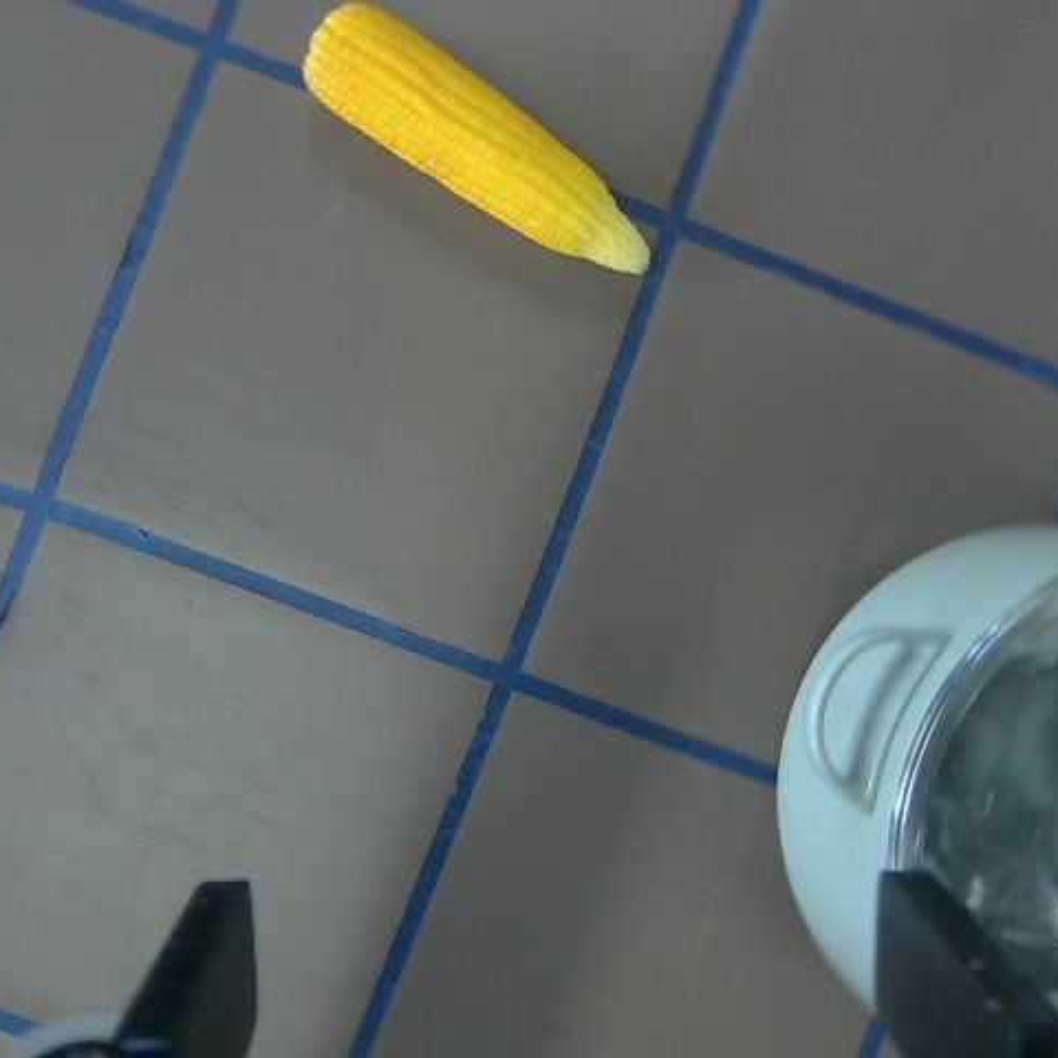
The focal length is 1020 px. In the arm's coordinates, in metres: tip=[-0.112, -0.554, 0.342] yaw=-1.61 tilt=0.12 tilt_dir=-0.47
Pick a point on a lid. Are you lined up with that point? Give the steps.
Lid: pixel (1037, 803)
Where the gripper would land: (467, 654)
Offset right in the image ≈ 0.269 m
Offset up in the image ≈ -0.072 m
Image right, in the arm's axes = (cos(yaw), sin(yaw)) = (cos(-1.61), sin(-1.61)) = (-0.039, -0.999)
Image up, in the arm's axes = (-sin(yaw), cos(yaw)) = (0.999, -0.039)
Move = offset right * image right + offset up * image up = 0.269 * (-0.039, -0.999) + (-0.072) * (0.999, -0.039) = (-0.082, -0.266) m
Goal = tip + move = (-0.112, -0.554) + (-0.082, -0.266) = (-0.194, -0.820) m
Distance to move = sqrt((-0.082)^2 + (-0.266)^2) = 0.278 m
Lined up (within 0.02 m)? 0.278 >= 0.02, so no
